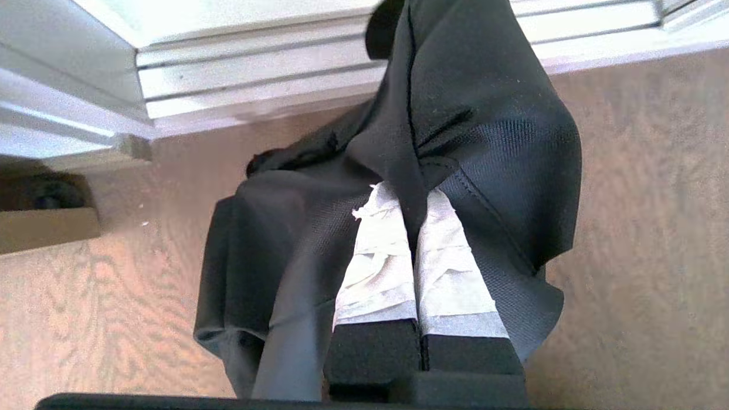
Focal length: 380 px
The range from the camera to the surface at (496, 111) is 12.0 centimeters.
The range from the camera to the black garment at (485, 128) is 11.9 centimeters.
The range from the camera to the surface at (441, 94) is 13.3 centimeters.
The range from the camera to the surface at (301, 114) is 54.8 centimeters.
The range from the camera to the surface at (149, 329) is 59.7 centimeters.
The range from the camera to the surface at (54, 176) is 51.6 centimeters.
